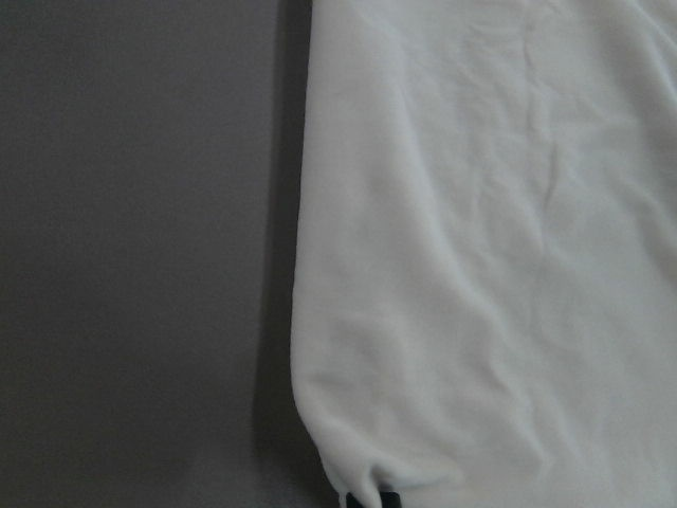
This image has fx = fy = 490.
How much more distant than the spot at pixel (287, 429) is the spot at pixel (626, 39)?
around 2.1 inches
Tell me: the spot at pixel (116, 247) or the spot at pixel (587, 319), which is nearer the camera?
the spot at pixel (116, 247)
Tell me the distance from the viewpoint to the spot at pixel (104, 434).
around 5.4 inches
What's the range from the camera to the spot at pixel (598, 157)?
around 7.8 inches
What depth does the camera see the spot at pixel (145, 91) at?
around 5.8 inches
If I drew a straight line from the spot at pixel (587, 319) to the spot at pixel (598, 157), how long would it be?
around 2.6 inches
